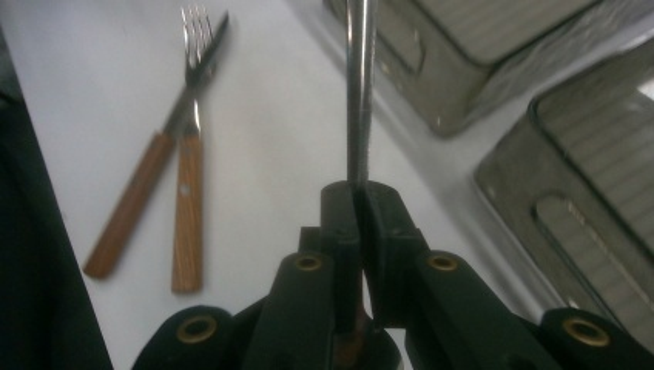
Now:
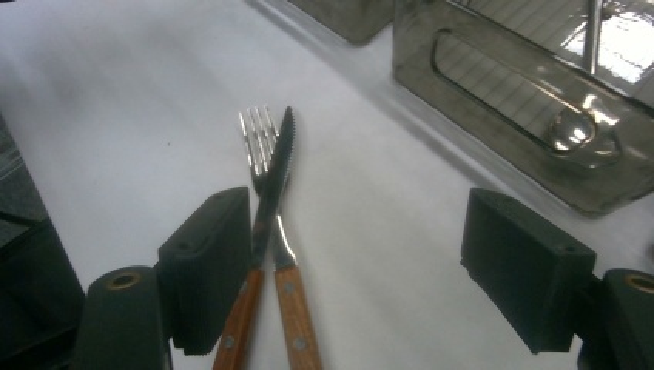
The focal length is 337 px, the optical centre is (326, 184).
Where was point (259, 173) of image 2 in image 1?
[192, 65]
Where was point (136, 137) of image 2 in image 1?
[98, 22]
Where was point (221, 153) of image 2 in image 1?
[165, 45]
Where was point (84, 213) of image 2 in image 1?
[45, 77]
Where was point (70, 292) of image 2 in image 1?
[34, 145]
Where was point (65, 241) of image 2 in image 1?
[27, 96]
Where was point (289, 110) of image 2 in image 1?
[227, 15]
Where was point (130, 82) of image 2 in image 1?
out of view
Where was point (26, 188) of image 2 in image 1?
hidden
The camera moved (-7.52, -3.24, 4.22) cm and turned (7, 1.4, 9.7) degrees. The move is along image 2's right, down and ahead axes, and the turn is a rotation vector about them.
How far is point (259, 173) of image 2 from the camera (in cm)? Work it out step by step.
Match in image 1: (192, 65)
Lens distortion: small
Without the rotation = (192, 65) rotated by (-7, -1.4, -9.7) degrees = (172, 133)
Shift in x = 172 − 259 = -87 px
Pixels from centre = 172 − 326 = -154 px
Depth = (focal length × move right − pixels from centre × move ahead) / shift = (337 × (-7.52) − (-154) × 4.22) / (-87) = (-2534.24 − (-649.88)) / (-87) = -1884.36 / (-87) = 21.7 cm
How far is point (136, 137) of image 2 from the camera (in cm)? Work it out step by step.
Match in image 1: (98, 22)
Lens distortion: small
Without the rotation = (98, 22) rotated by (-7, -1.4, -9.7) degrees = (76, 107)
Shift in x = 76 − 136 = -60 px
Pixels from centre = 76 − 326 = -250 px
Depth = (focal length × move right − pixels from centre × move ahead) / shift = (337 × (-7.52) − (-250) × 4.22) / (-60) = (-2534.24 − (-1055)) / (-60) = -1479.24 / (-60) = 24.7 cm
